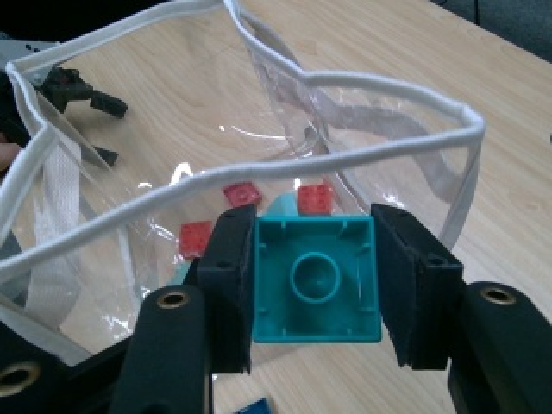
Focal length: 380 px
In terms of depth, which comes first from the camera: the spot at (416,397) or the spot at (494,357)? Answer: spot at (494,357)
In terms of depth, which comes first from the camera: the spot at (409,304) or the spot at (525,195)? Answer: spot at (409,304)
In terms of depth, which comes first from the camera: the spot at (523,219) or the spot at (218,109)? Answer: spot at (523,219)
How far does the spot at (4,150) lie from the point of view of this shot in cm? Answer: 40.9
